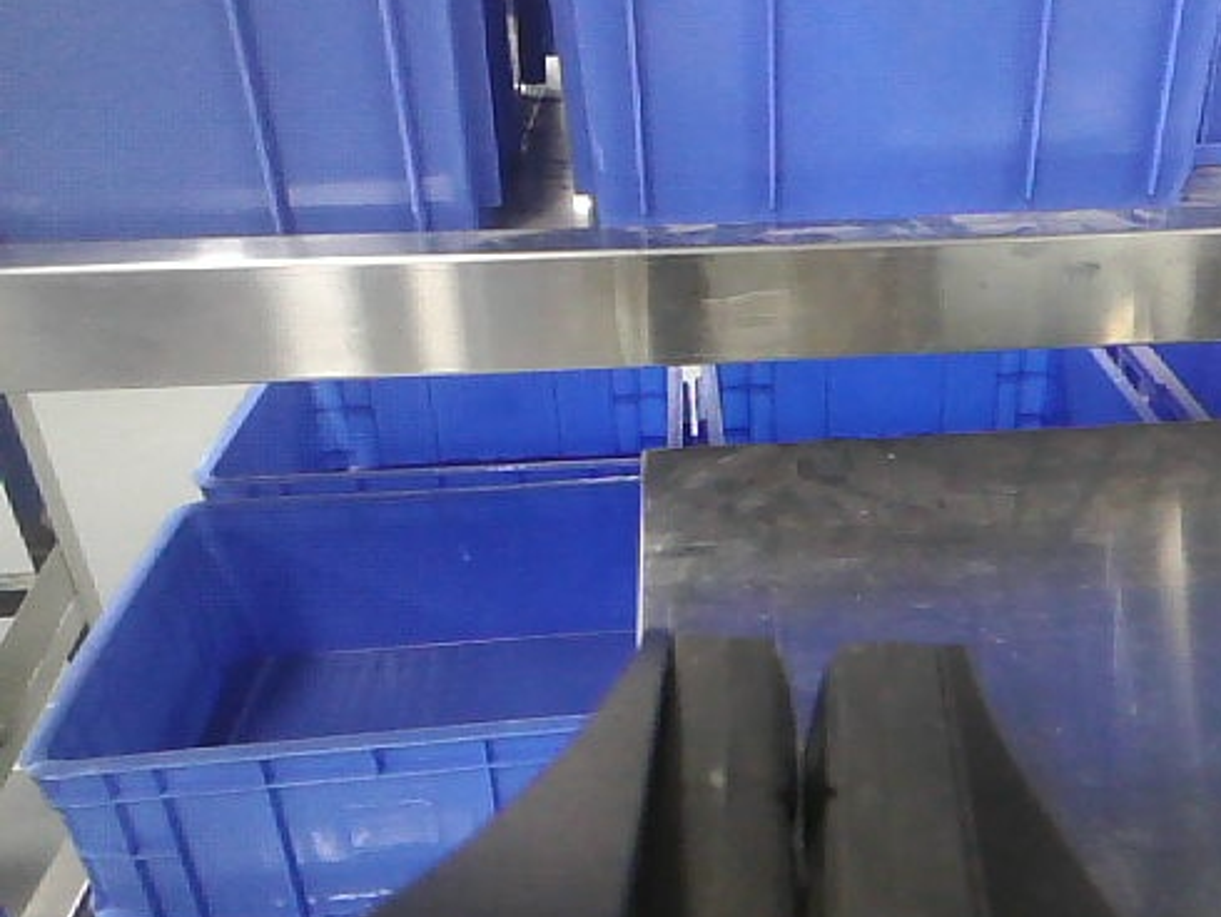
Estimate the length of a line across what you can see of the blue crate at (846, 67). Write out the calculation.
Physical size ~ 31.8 cm
Edges: (564, 67), (1207, 67)
Size in the image = 1207 - 564 = 643 px
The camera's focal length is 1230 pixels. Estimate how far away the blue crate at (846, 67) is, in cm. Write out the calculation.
Distance = focal length * physical size / size in the image = 1230 * 31.8 / 643 = 60.8 cm
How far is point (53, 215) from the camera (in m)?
0.59
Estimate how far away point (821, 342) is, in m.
0.60
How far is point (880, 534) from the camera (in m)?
0.55
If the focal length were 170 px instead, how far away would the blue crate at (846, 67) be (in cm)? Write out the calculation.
Distance = focal length * physical size / size in the image = 170 * 31.8 / 643 = 8.4 cm
